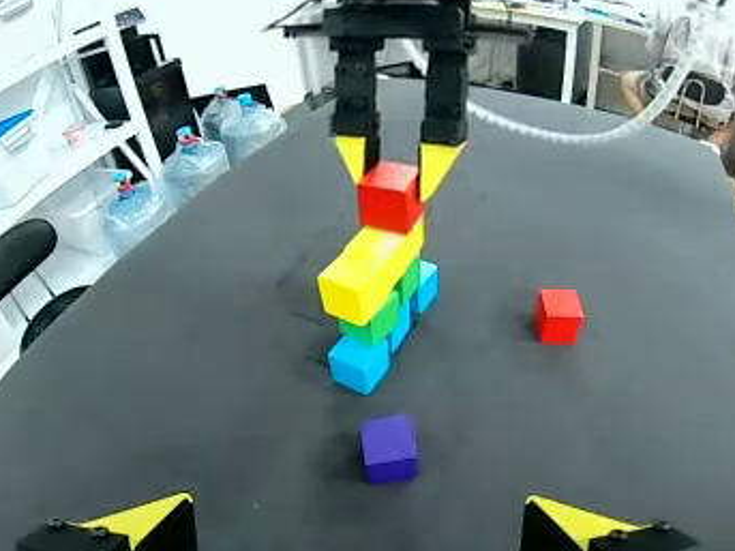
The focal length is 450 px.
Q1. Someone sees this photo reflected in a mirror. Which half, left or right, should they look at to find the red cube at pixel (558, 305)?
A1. Left

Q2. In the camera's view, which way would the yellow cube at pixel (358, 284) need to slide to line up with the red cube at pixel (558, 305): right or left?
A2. Right

